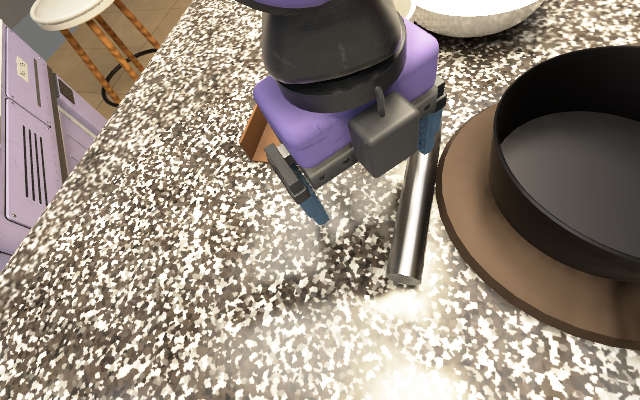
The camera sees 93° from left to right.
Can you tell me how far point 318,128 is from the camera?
0.15 metres

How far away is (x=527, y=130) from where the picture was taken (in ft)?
0.91

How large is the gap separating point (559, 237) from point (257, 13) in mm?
512

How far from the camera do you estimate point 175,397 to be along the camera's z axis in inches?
9.63

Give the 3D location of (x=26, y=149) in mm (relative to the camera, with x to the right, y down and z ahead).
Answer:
(-522, -90, 546)

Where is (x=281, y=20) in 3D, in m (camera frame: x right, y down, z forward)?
(-0.014, -0.065, 0.112)

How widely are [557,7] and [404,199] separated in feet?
1.12

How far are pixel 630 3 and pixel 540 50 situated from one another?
126 millimetres

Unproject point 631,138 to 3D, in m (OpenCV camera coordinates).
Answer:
(0.260, -0.051, 0.256)

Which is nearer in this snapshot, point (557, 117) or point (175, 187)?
point (557, 117)

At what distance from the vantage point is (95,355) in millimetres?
273

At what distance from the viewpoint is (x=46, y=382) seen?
10.62 inches

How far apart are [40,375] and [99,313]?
6.5 centimetres

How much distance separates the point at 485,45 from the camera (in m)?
0.37

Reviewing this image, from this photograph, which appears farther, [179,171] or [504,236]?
[179,171]

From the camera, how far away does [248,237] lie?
30.2cm

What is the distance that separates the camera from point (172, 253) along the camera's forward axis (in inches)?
12.18

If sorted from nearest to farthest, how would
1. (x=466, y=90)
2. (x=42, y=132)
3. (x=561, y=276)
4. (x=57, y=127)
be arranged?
(x=561, y=276)
(x=466, y=90)
(x=42, y=132)
(x=57, y=127)

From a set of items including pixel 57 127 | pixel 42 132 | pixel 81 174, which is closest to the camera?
pixel 81 174

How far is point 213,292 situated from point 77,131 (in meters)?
0.82

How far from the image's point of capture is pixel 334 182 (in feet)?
1.03

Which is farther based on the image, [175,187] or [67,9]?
[67,9]

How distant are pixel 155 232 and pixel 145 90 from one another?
0.811 feet
